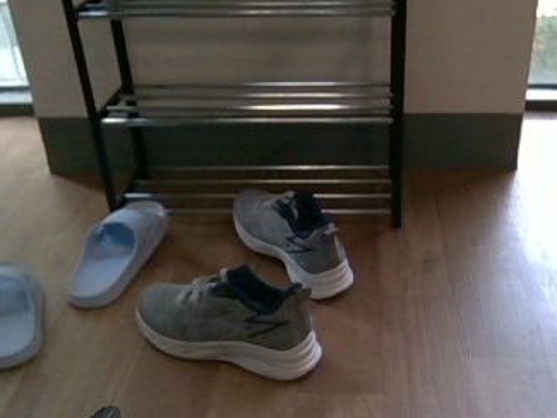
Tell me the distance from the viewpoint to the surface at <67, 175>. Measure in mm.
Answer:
1451mm
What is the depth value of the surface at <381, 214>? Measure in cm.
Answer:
124.3cm
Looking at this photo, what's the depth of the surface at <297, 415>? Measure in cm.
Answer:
80.4cm
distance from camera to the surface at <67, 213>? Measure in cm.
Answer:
130.2cm
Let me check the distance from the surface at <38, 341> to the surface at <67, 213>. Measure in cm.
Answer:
39.7cm
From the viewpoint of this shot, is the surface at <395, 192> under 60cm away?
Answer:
no
